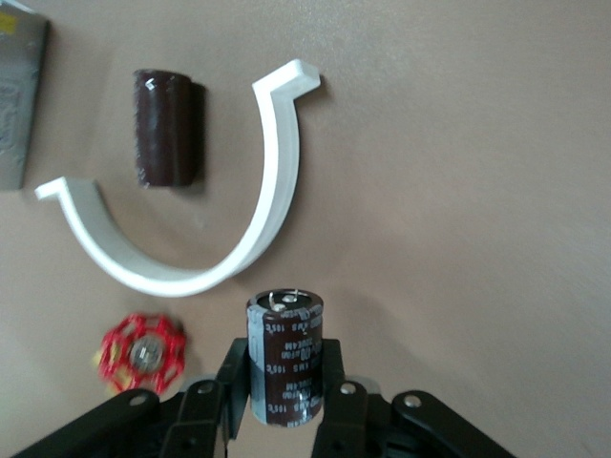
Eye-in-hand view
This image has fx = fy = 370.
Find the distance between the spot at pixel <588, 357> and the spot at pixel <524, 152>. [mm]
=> Looks like 96 millimetres.
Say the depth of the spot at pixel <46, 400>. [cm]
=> Around 32.2 centimetres.
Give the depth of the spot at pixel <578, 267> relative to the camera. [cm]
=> Estimated at 15.9 centimetres.
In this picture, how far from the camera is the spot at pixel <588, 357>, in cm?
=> The spot at pixel <588, 357> sits about 16.4 centimetres away.
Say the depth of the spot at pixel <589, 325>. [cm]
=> Roughly 16.1 centimetres from the viewpoint.
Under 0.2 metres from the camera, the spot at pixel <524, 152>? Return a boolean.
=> true
